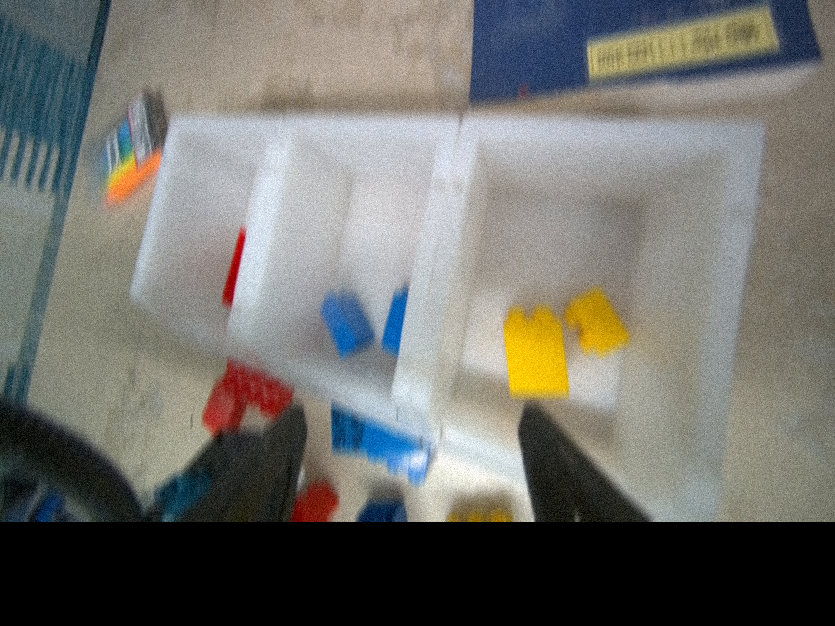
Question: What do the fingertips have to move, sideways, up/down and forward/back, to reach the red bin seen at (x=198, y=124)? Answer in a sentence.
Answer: You'd move 163 mm to the left, 71 mm up and 186 mm forward.

